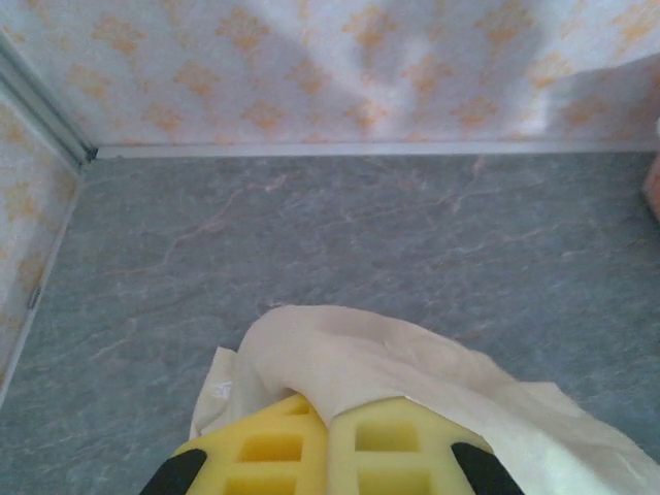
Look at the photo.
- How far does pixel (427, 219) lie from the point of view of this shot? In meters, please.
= 0.510
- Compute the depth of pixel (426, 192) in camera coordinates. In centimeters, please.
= 52.9
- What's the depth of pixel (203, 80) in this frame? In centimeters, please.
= 50.8
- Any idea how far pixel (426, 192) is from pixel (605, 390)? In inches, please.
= 11.5
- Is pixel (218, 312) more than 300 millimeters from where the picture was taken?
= yes
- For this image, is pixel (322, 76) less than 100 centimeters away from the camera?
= yes
